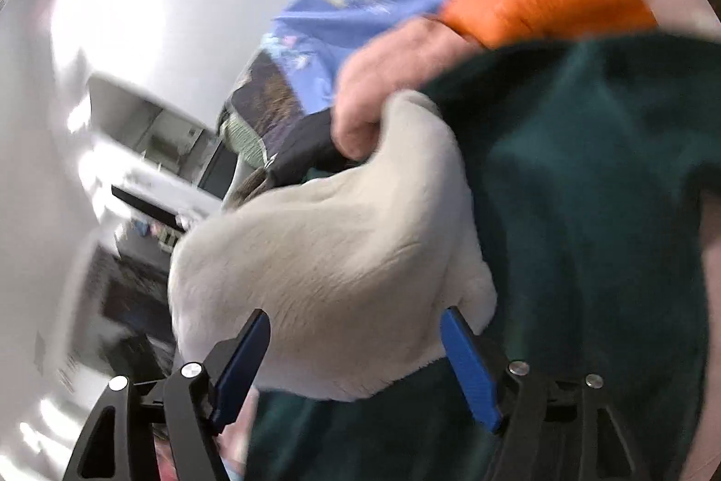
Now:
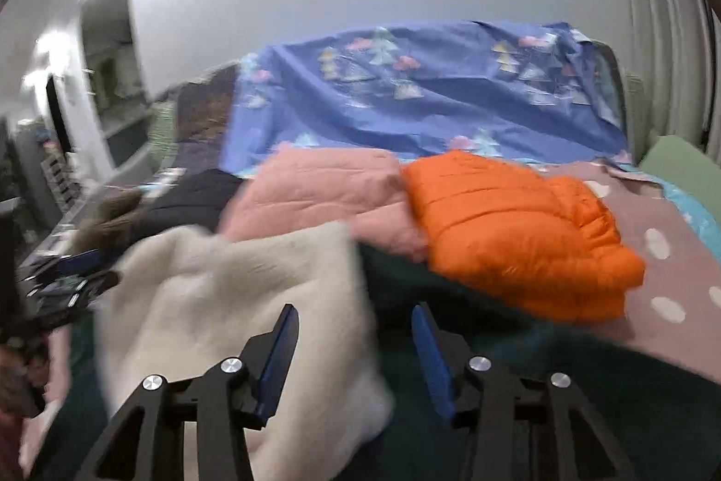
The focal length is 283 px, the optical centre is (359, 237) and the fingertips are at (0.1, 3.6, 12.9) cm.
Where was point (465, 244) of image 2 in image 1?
[494, 15]
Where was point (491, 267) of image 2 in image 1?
[518, 20]
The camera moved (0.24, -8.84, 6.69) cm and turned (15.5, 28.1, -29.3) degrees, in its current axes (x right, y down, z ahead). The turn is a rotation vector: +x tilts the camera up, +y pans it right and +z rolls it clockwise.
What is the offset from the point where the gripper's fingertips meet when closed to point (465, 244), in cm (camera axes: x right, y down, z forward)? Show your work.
Same point in image 1: (494, 15)
Lens distortion: too large to triangulate
Estimated depth ≈ 20.8 cm
Right of the camera ≈ 8.2 cm
Down from the camera ≈ 0.5 cm
Offset = (right, down, depth) − fingertips = (8.2, 0.5, 20.8) − (0.1, 3.6, 12.9) = (8.1, -3.1, 7.9) cm
Would the fingertips close on that exact spot? no
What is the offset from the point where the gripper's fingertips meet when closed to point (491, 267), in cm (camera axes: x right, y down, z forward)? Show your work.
Same point in image 1: (518, 20)
Lens distortion: too large to triangulate
Estimated depth ≈ 19.5 cm
Right of the camera ≈ 9.9 cm
Down from the camera ≈ 2.2 cm
Offset = (right, down, depth) − fingertips = (9.9, 2.2, 19.5) − (0.1, 3.6, 12.9) = (9.8, -1.4, 6.6) cm
Would the fingertips close on that exact spot? no
